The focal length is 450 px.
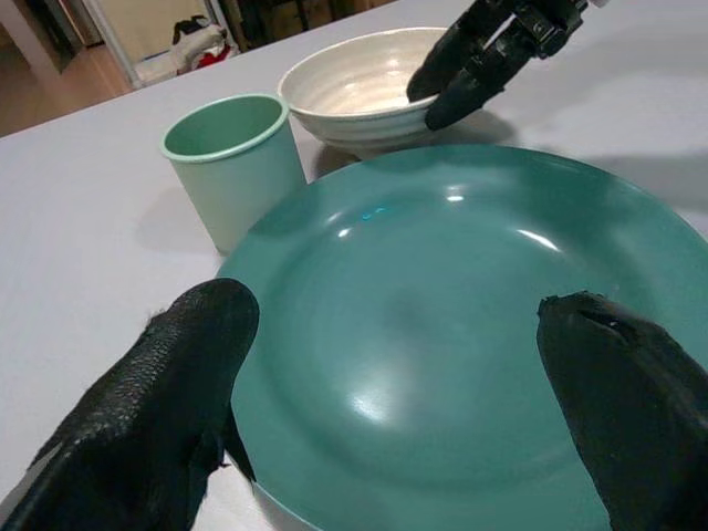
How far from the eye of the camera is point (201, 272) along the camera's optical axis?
295 mm

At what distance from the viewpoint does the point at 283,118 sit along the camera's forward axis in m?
0.273

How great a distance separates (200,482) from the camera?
7.2 centimetres

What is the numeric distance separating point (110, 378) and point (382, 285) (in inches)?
7.67

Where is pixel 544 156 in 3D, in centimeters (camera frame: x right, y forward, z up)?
(11.0, 27.3, 6.6)

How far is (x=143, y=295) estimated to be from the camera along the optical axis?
29.2 centimetres

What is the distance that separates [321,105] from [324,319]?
0.209 meters

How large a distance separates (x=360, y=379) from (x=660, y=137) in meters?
0.278

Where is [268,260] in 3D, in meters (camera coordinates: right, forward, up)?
(-0.054, 0.260, 0.003)

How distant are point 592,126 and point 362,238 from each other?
0.203m

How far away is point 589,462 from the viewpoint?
0.270 ft

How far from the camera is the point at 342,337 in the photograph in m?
0.234

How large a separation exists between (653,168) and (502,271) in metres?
0.139

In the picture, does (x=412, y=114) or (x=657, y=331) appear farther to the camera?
(x=412, y=114)

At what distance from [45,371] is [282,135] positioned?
198 mm

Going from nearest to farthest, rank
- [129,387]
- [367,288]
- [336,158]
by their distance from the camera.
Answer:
[129,387] < [367,288] < [336,158]

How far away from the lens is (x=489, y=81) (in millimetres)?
260

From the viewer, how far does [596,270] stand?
9.29 inches

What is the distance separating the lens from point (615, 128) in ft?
1.104

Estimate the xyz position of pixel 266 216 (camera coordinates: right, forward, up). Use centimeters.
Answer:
(-5.9, 27.9, 3.0)

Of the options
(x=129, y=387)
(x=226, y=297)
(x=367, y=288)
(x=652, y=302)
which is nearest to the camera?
(x=129, y=387)

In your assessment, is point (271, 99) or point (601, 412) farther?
point (271, 99)

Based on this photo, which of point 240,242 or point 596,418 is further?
point 240,242
